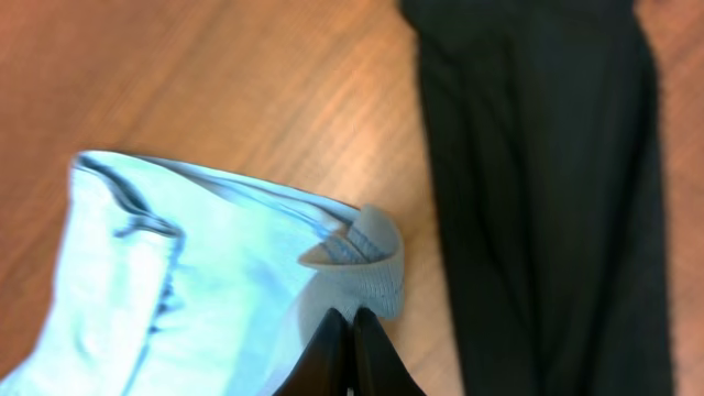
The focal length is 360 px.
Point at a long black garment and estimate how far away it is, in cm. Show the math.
Pixel: (539, 87)
Endpoints: (437, 202), (661, 190)
Size in the image = √((661 − 437)² + (202 − 190)²) = 224 px
Actual size ≈ 13.9 cm
Depth = focal length × actual size ÷ size in the image = 360 × 13.9 ÷ 224 = 22.3 cm
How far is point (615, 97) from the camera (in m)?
0.23
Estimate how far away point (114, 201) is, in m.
0.26
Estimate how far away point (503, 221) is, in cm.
23.5
